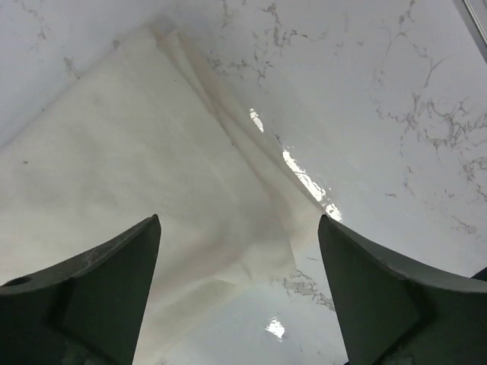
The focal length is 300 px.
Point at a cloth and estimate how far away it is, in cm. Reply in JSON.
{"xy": [148, 137], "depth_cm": 19.1}
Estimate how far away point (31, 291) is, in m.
0.06
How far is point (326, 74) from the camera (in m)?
0.19
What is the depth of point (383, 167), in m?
0.21
